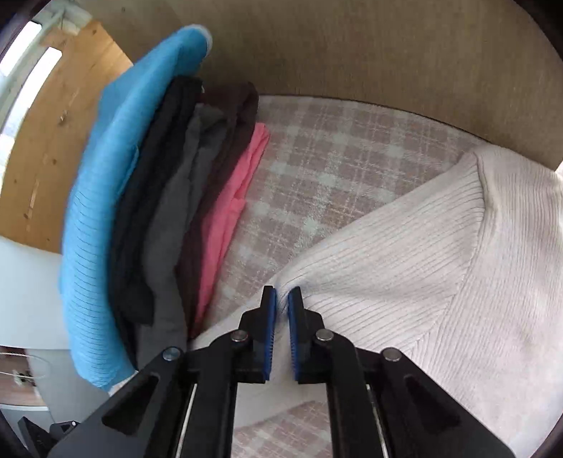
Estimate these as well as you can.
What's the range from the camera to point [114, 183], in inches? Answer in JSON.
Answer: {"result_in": 4.2}
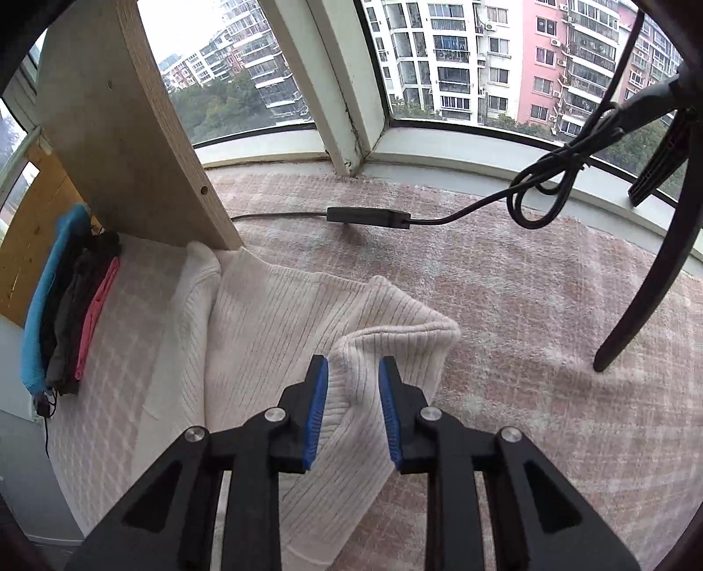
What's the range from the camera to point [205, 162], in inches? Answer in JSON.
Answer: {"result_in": 11.6}
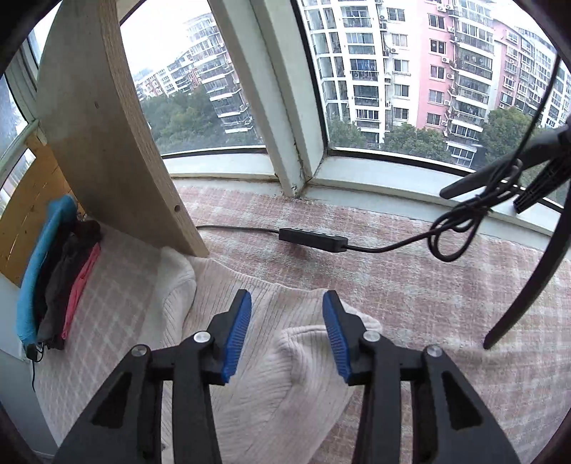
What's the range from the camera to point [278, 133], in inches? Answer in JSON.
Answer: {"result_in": 6.9}
